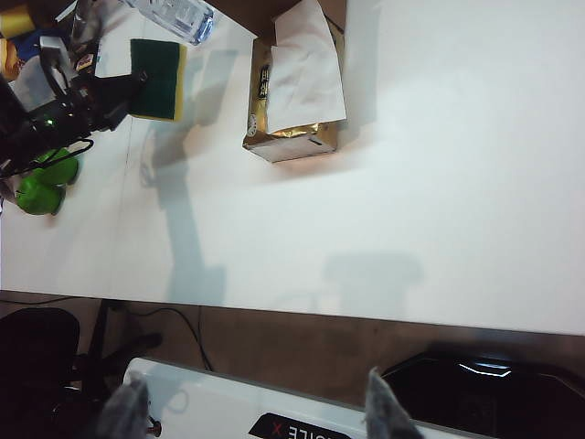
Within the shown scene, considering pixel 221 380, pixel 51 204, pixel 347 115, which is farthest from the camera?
pixel 51 204

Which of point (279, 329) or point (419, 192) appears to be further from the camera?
point (279, 329)

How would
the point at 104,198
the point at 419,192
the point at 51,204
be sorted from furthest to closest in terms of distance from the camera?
1. the point at 51,204
2. the point at 104,198
3. the point at 419,192

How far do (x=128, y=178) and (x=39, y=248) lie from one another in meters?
0.36

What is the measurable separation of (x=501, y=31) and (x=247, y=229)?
0.34 m

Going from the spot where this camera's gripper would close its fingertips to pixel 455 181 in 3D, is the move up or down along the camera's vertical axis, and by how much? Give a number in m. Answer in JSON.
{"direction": "up", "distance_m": 0.070}

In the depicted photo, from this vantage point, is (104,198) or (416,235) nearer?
(416,235)

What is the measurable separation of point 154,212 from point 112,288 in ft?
0.51

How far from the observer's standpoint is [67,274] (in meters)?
0.82

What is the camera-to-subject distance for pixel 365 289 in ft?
1.33

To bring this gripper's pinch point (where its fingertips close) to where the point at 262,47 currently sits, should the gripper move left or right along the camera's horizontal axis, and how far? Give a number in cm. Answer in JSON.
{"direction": "left", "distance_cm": 3.1}

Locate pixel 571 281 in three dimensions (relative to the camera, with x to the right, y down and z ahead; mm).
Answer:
(199, 46, 303)

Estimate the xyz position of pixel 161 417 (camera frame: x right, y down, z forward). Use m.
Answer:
(-0.184, 0.269, 0.564)

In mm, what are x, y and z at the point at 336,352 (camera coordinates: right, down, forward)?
(122, 419, 1297)

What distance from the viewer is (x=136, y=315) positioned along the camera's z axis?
6.663ft

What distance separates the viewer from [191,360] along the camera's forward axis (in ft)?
5.64

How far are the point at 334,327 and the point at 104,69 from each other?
95.0 centimetres

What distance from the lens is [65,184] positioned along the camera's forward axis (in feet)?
2.96

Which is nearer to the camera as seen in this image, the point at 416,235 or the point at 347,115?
the point at 416,235

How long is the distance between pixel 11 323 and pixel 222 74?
152.1cm

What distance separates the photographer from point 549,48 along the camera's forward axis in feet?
1.11

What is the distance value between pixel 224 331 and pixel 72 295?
0.90 metres

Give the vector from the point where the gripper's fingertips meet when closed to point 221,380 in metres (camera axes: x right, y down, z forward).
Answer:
(-0.084, 0.160, 0.412)

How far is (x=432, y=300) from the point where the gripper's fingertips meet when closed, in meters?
0.30

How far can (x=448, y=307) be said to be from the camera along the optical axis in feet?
1.16

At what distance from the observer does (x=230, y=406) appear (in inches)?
19.20

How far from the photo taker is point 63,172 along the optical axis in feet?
2.81
